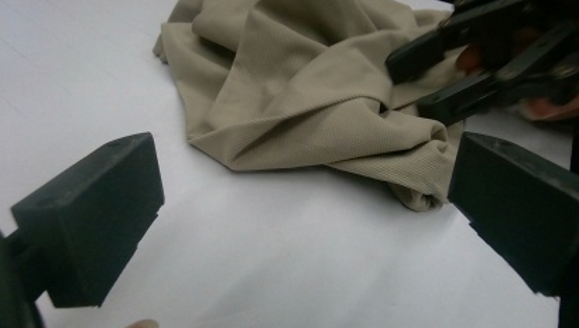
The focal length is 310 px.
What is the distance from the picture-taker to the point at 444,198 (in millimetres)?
157

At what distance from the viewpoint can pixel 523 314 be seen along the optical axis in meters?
0.127

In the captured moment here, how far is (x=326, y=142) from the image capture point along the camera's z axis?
0.511 ft

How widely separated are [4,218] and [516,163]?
18.5 centimetres

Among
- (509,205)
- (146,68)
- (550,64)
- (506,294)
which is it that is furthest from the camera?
(146,68)

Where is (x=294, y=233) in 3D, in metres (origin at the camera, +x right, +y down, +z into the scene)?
(0.002, 0.032, 0.142)

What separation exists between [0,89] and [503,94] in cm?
30.2

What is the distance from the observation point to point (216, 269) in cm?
12.6

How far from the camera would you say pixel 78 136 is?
0.171 metres

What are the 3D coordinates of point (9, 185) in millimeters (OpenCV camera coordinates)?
(-131, 10, 143)

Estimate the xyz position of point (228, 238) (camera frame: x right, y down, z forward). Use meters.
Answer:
(-0.027, 0.033, 0.137)

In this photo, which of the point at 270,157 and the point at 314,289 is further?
the point at 270,157

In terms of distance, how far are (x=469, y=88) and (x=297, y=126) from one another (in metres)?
0.102

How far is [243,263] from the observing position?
129mm

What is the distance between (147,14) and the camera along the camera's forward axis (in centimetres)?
30.6

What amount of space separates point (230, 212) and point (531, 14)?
20.8 centimetres

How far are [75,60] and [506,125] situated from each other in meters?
0.331

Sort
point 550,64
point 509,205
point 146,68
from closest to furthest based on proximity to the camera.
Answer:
point 509,205
point 550,64
point 146,68

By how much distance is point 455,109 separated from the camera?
0.589 feet

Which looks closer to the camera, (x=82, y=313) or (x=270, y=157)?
(x=82, y=313)

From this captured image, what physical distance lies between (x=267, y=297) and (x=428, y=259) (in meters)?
0.076

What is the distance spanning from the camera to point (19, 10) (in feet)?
0.912
